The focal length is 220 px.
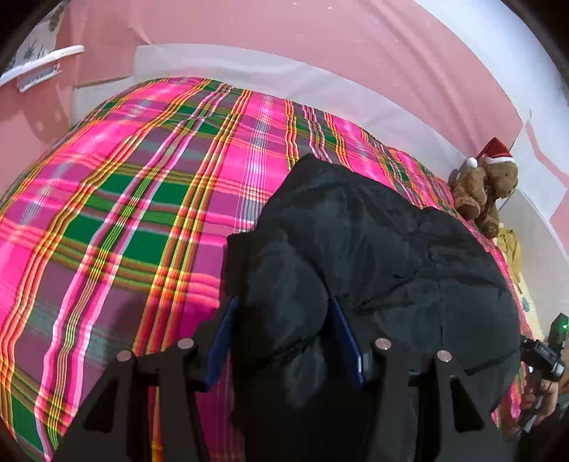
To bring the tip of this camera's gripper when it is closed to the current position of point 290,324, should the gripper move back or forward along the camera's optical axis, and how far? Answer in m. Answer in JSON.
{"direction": "back", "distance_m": 0.027}

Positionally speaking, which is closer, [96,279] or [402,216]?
[96,279]

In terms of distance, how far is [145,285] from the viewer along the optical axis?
0.479ft

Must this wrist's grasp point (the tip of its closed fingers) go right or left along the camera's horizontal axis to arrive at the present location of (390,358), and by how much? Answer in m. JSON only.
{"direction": "right", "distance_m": 0.039}

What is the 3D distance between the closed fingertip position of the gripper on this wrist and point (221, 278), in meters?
0.069

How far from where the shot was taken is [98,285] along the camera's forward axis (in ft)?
0.415

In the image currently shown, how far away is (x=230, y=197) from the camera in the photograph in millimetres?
248

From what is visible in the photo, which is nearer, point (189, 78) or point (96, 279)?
point (96, 279)

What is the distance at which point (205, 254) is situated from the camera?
0.616 feet

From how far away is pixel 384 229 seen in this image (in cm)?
16.5

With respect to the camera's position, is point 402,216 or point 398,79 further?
point 398,79

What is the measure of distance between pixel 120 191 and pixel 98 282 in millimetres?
115

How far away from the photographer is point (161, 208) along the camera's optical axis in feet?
0.658

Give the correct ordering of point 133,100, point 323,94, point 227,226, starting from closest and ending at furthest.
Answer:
1. point 227,226
2. point 133,100
3. point 323,94

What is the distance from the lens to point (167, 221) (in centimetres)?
19.4

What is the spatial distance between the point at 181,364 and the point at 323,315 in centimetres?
7.6

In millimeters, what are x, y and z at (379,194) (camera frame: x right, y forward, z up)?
(97, 197, 49)

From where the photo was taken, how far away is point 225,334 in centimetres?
9.1

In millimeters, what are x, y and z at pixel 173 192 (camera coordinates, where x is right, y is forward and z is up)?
(-122, 222, 59)

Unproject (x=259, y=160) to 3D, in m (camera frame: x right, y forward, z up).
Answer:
(-0.035, 0.329, 0.132)

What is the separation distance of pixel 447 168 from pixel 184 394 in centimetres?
114.9

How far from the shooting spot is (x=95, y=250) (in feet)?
0.463

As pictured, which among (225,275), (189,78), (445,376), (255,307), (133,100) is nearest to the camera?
(445,376)

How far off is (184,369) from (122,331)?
0.098 meters

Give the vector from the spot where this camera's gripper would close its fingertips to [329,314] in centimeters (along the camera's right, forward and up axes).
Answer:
(2.6, -2.0, -0.3)

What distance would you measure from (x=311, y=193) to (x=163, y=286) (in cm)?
13.7

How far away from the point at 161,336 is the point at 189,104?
463 mm
